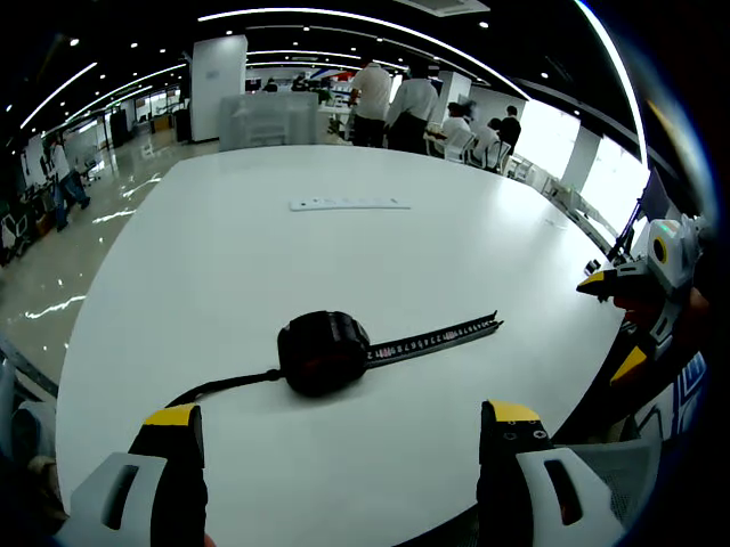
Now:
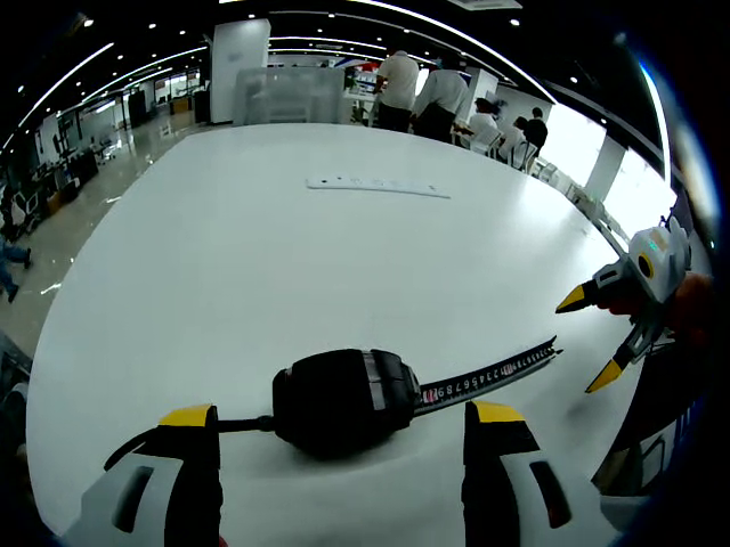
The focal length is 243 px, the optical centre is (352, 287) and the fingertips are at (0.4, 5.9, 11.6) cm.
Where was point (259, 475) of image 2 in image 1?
[269, 412]
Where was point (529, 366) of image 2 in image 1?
[471, 334]
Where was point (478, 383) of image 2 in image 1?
[423, 345]
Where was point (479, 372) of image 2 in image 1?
[423, 336]
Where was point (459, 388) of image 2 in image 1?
[407, 347]
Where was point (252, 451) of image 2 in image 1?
[263, 397]
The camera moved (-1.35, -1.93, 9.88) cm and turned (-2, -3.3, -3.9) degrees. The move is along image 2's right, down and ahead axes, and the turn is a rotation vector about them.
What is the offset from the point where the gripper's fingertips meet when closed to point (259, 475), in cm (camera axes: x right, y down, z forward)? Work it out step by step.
Match in image 1: (269, 412)
Lens distortion: too large to triangulate
Depth by eye ≈ 12.5 cm
Right of the camera ≈ -6.6 cm
Down from the camera ≈ 13.4 cm
From the fingertips = (right, down, depth) - fingertips = (-6.6, 13.4, 12.5) - (0.4, 5.9, 11.6) = (-7.0, 7.5, 0.9) cm
Would closing now pinch that exact spot? no
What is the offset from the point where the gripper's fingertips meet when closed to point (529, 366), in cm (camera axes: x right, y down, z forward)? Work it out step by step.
Match in image 1: (471, 334)
Lens distortion: too large to triangulate
Depth by eye ≈ 20.4 cm
Right of the camera ≈ 19.5 cm
Down from the camera ≈ 8.6 cm
From the fingertips = (right, down, depth) - fingertips = (19.5, 8.6, 20.4) - (0.4, 5.9, 11.6) = (19.1, 2.7, 8.8) cm
Would closing now pinch that exact spot? no
